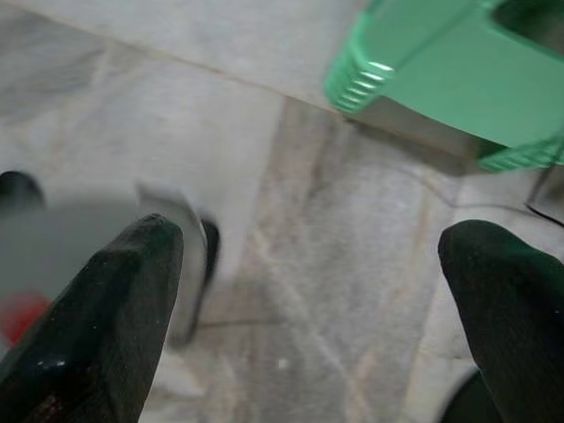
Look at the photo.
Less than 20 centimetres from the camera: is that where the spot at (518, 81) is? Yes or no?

no

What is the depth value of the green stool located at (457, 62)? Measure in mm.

about 370 millimetres

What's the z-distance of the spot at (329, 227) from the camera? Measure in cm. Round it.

about 64 centimetres

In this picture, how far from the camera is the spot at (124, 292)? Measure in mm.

about 66 millimetres

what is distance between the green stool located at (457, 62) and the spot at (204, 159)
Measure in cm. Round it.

about 38 centimetres

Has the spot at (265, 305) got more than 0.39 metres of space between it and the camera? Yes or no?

yes

